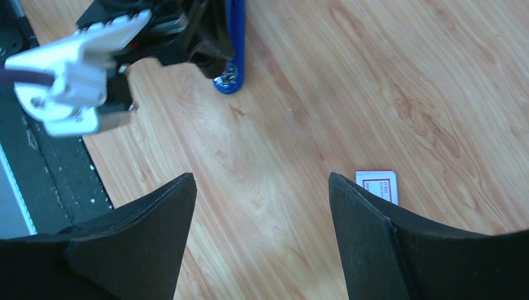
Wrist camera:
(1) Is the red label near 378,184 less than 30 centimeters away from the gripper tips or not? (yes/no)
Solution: yes
